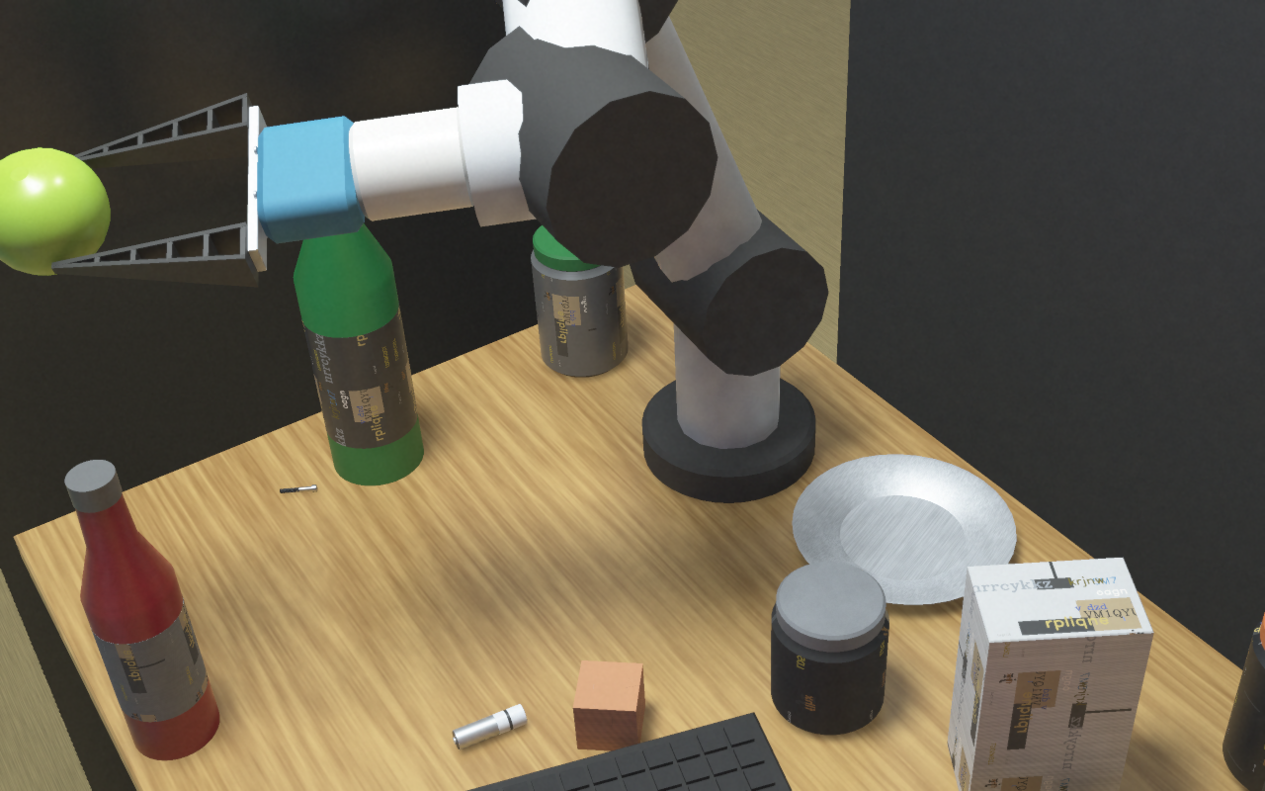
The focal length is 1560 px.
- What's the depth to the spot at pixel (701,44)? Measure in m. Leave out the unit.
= 4.082
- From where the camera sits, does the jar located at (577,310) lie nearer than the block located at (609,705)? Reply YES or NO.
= NO.
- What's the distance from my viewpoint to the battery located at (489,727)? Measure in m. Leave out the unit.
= 1.059
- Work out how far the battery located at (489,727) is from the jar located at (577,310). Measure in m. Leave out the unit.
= 0.409
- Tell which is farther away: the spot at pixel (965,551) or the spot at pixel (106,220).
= spot at pixel (965,551)
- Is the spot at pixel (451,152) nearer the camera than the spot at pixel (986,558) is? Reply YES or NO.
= YES.
